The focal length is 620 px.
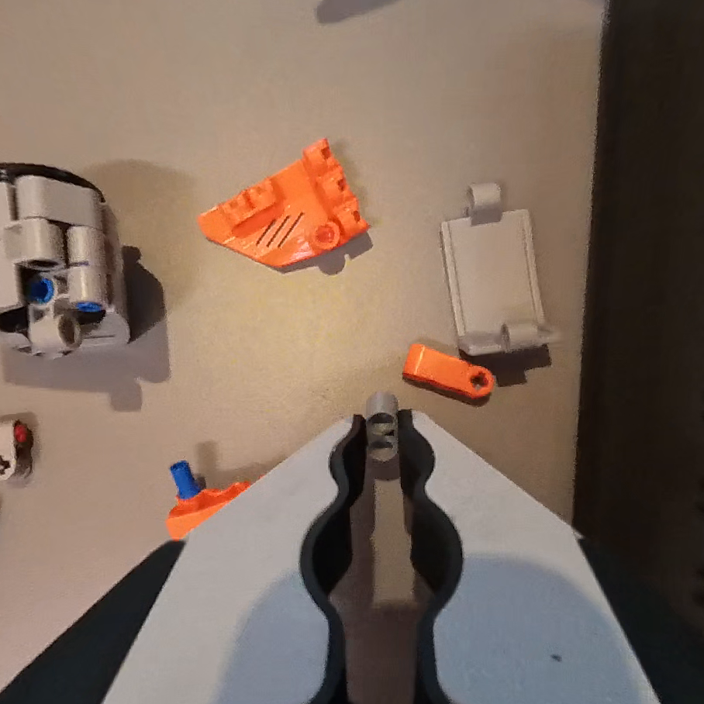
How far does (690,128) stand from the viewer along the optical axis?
0.538 ft

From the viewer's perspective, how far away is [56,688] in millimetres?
67

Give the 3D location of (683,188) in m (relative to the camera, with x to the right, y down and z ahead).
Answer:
(0.082, -0.038, 0.161)

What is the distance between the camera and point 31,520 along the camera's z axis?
0.539 feet

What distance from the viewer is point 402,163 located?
0.18 metres

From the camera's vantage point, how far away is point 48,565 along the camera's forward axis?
0.531 ft

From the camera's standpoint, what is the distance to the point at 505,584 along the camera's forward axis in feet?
0.26

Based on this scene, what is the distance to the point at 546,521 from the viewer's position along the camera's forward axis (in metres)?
0.09

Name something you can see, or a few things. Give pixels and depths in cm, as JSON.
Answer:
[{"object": "orange liftarm", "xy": [447, 374], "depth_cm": 16.4}, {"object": "grey hinged panel", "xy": [492, 277], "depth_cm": 17.4}]

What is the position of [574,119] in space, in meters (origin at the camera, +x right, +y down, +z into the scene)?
(0.062, -0.060, 0.185)

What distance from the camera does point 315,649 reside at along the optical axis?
71 mm
